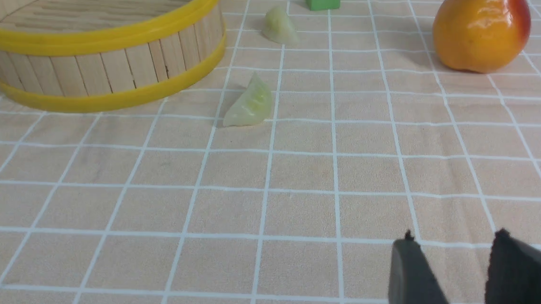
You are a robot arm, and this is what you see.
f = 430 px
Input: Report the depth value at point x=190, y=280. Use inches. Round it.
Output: 10
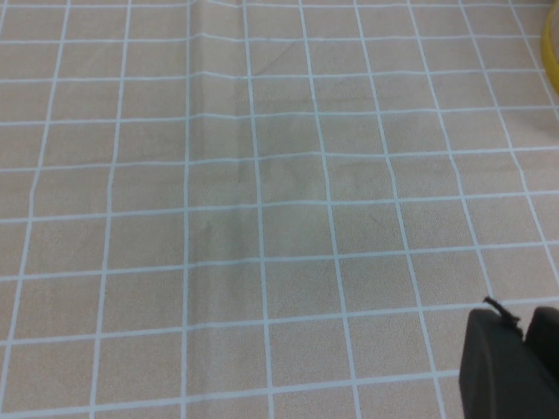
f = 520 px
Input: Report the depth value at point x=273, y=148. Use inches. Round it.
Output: 14
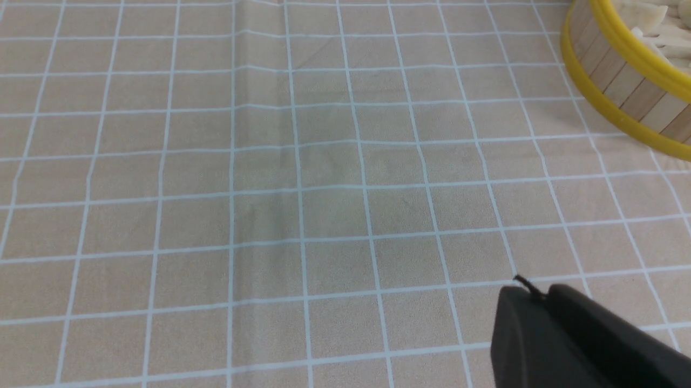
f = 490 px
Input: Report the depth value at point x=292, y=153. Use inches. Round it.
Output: 14
